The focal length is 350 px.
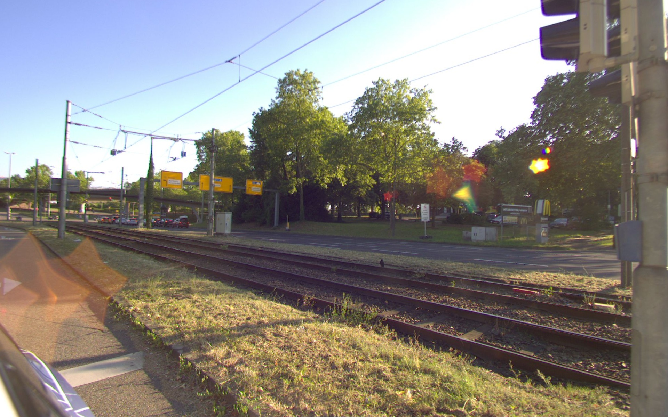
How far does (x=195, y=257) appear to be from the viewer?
14372 millimetres

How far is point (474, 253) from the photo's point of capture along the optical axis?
1906 centimetres

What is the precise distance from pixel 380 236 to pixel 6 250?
28598 mm

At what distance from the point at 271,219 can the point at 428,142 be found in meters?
28.2

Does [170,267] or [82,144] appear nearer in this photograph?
[170,267]

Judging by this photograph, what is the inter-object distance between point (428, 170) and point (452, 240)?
25.1 ft

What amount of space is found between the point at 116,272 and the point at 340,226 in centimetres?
3862

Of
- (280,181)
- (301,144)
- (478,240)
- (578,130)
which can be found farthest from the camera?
(280,181)

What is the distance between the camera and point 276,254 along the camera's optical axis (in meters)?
16.0

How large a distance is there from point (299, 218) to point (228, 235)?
28.4m

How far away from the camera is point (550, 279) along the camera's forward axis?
910cm

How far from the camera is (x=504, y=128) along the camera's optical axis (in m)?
29.3

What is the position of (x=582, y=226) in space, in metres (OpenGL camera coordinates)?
(30.02, -2.20, -41.14)

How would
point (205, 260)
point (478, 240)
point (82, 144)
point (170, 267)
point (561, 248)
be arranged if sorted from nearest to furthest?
1. point (170, 267)
2. point (205, 260)
3. point (82, 144)
4. point (561, 248)
5. point (478, 240)

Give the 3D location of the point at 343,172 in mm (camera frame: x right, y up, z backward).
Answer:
(2223, 5175, -53518)

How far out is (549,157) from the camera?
106 feet

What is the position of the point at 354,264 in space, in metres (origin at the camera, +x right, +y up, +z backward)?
(0.91, -2.00, -12.42)

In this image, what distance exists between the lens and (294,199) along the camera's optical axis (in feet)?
185

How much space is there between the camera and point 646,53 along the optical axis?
169 cm

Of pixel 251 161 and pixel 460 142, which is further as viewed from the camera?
pixel 251 161

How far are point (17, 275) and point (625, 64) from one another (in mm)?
12340

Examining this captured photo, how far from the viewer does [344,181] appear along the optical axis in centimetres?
4941

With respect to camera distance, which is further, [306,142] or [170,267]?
[306,142]
